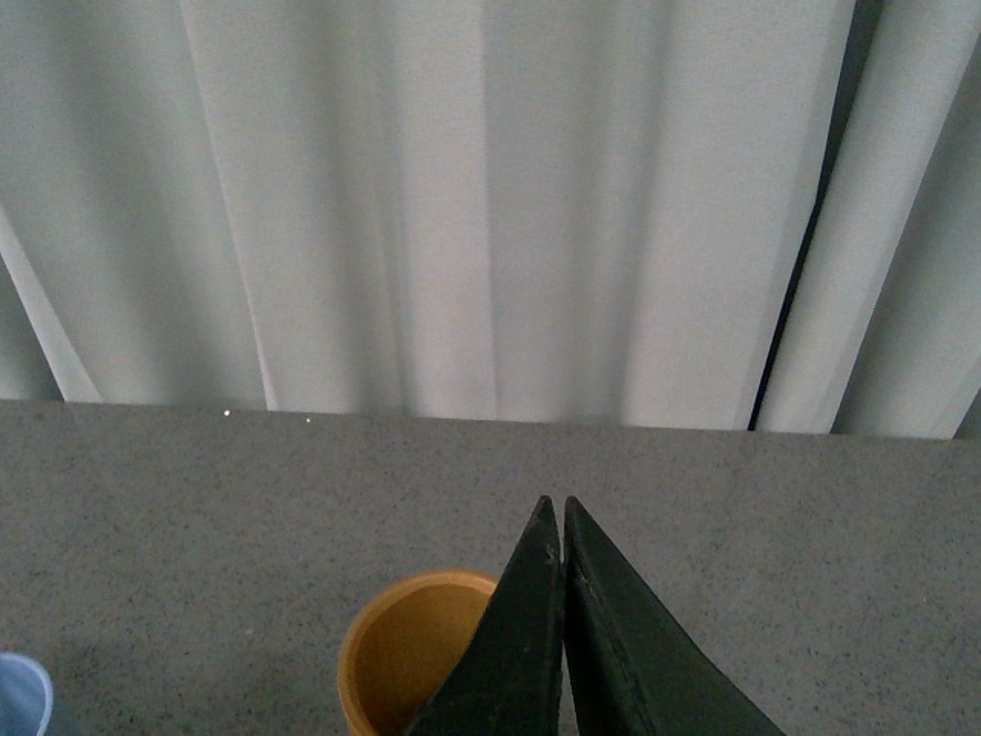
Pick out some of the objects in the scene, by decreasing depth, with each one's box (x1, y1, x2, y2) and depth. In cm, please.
white curtain: [0, 0, 981, 437]; 45.0 cm
orange cup: [337, 569, 495, 736]; 26.3 cm

